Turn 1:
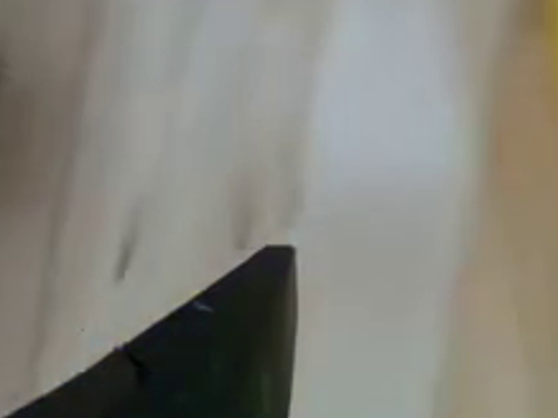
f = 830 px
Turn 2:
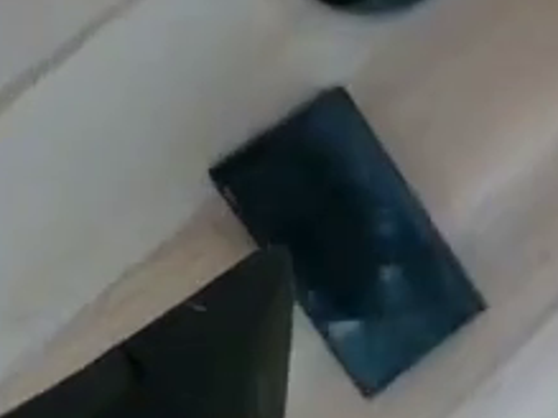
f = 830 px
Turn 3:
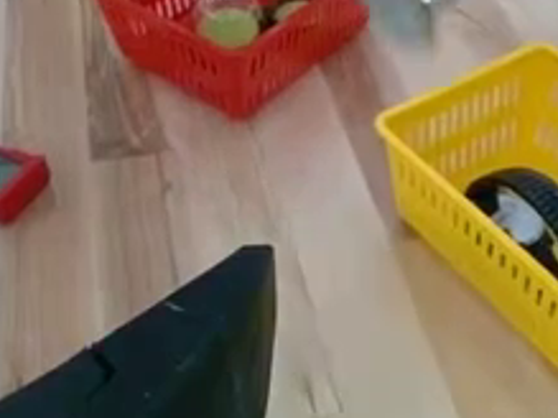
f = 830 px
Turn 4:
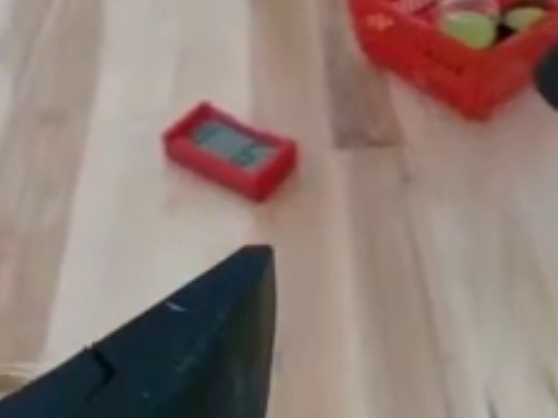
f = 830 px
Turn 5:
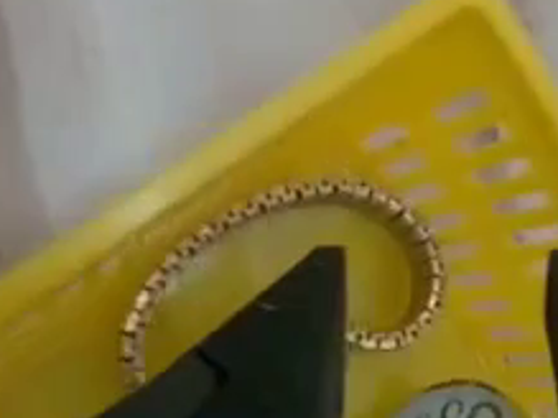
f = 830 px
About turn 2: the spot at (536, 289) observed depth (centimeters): 20.2
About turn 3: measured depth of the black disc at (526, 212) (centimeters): 35.2
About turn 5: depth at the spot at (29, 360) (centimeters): 15.4
